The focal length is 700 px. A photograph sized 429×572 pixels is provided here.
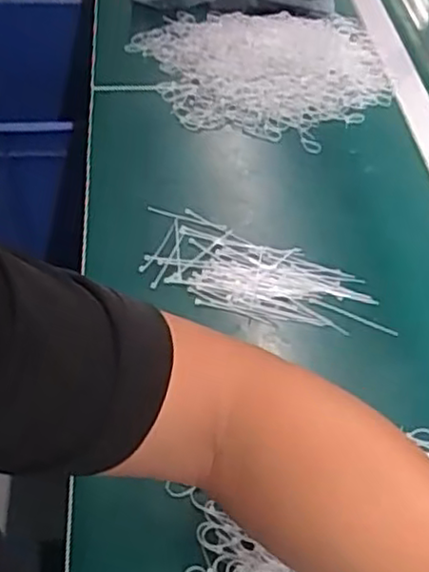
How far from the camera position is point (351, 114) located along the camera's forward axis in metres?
0.80

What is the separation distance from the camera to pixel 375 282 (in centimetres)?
60.7

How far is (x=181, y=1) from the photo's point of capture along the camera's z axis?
94.8 centimetres

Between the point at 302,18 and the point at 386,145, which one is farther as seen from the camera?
the point at 302,18

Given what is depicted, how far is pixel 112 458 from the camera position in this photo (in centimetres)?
31.3

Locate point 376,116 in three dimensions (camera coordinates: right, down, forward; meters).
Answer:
(0.185, -0.191, 0.804)

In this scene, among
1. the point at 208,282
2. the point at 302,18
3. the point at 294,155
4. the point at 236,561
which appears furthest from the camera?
the point at 302,18

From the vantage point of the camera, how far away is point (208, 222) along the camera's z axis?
65.9 centimetres

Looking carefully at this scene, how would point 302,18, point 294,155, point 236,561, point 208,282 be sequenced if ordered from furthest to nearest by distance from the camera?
point 302,18
point 294,155
point 208,282
point 236,561

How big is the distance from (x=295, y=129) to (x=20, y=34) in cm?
80.7

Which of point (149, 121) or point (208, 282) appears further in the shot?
point (149, 121)

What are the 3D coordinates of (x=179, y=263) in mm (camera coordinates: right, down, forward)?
(-30, -19, 616)

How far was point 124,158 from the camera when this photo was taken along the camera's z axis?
28.24 inches

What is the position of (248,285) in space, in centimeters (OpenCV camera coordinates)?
(3.0, 0.0, 60.4)

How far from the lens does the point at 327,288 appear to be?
23.77 inches

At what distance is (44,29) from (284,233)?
896mm

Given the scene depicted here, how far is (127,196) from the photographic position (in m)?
0.70

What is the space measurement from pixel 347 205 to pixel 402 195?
2.42 inches

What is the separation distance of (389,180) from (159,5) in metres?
0.41

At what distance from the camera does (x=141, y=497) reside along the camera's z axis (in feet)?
1.51

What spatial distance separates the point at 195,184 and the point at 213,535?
361mm

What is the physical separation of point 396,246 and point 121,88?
377 mm

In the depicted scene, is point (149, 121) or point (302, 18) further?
point (302, 18)
